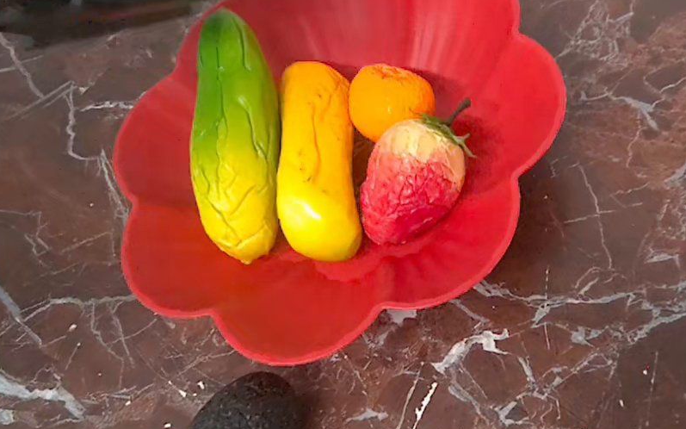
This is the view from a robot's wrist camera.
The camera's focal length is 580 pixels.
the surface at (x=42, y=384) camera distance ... 39cm
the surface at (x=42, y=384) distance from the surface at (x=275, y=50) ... 24cm
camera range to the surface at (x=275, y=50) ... 42cm
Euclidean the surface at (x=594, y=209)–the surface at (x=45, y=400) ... 34cm
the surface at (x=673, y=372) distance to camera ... 25cm
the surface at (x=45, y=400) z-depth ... 38cm
